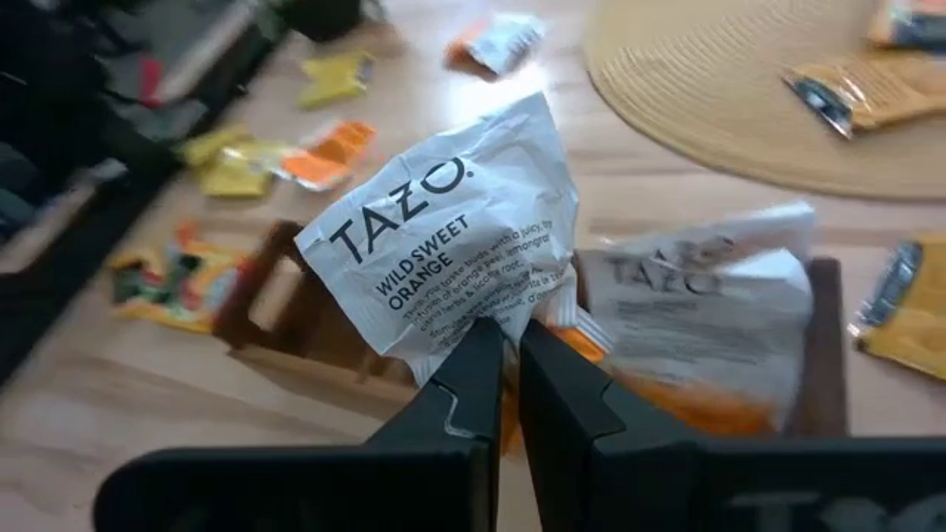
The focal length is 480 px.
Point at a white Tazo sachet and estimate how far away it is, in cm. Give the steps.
Position in the image: (438, 249)
Edge pixels: (337, 299), (575, 194)
Size in pixels = √((575 - 337)² + (299 - 194)²) = 260 px
Physical size ≈ 5.9 cm
Depth = focal length × physical size / size in pixels = 480 × 5.9 / 260 = 10.9 cm
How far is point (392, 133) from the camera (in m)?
0.377
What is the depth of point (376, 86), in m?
0.428
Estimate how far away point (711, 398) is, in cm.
16.2
